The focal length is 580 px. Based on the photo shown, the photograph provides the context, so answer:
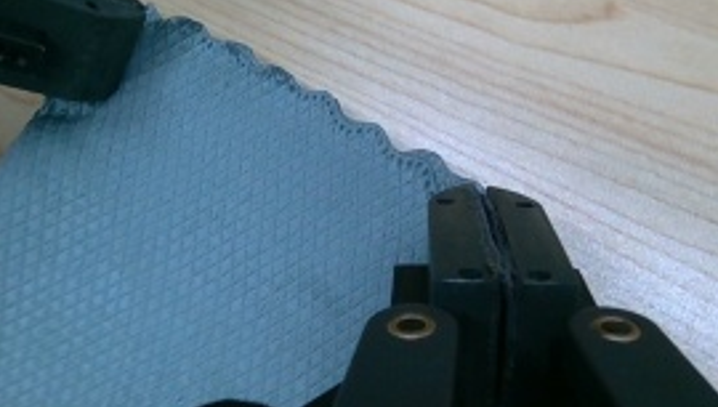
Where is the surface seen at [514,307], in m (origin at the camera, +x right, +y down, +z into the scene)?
(0.021, 0.014, 0.075)

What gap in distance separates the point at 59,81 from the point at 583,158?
0.116m

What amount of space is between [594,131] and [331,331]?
0.248ft

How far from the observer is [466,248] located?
81 millimetres

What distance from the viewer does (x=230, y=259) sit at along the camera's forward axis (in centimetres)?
10.8

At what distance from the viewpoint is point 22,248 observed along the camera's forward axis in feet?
0.381

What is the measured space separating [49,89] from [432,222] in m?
0.094

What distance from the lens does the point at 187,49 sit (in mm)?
136

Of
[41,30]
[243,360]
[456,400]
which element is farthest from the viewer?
[41,30]

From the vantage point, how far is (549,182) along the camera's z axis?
0.125 metres

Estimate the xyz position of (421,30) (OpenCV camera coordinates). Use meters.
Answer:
(0.016, -0.044, 0.149)

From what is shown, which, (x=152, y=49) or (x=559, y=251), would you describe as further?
(x=152, y=49)

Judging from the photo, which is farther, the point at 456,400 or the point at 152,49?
the point at 152,49

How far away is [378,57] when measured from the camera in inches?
5.83

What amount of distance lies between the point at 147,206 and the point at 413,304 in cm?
6.5

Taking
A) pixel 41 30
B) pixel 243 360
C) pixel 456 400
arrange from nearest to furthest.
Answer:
pixel 456 400 → pixel 243 360 → pixel 41 30

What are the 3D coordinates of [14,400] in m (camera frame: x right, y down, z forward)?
(-0.058, 0.034, 0.105)

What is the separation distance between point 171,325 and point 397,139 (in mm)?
64

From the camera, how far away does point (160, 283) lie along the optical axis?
109mm

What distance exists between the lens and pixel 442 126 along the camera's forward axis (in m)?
0.136

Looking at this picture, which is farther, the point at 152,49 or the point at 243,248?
the point at 152,49

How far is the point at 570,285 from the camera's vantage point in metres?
0.073

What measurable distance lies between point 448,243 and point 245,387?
0.143 ft
